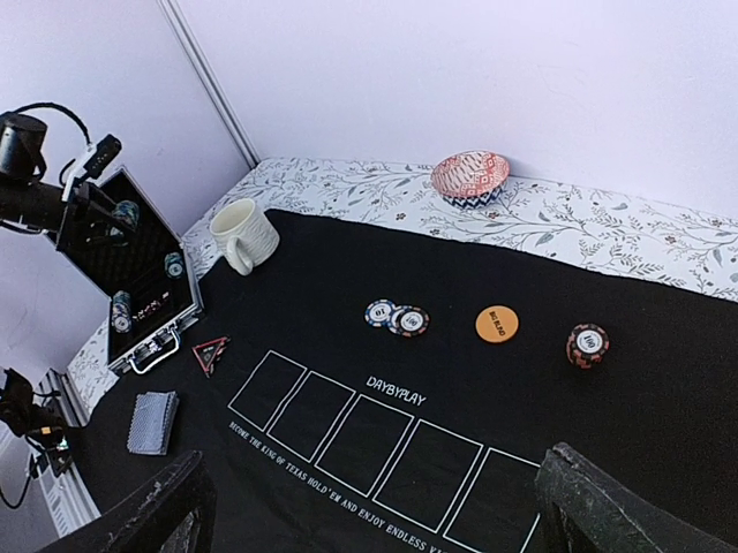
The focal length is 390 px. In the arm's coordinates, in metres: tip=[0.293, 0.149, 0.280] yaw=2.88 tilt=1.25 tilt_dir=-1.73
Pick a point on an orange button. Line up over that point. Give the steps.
Orange button: at (496, 324)
Spot straight below the gripper: (471, 548)
Error right in the image ≈ 0.061 m
Error up in the image ≈ 0.231 m
Image right, in the arm's axes = (cos(yaw), sin(yaw)) = (cos(2.88), sin(2.88)) = (-0.966, 0.259)
Image up, in the arm's axes = (-sin(yaw), cos(yaw)) = (-0.259, -0.966)
Move = error right × image right + error up × image up = 0.061 × (-0.966, 0.259) + 0.231 × (-0.259, -0.966) = (-0.119, -0.207) m
New position = tip + move = (0.293, 0.149) + (-0.119, -0.207) = (0.174, -0.058) m
Distance to move = √((-0.119)² + (-0.207)²) = 0.239 m
Already lined up (within 0.02 m)? 0.239 ≥ 0.02, so no
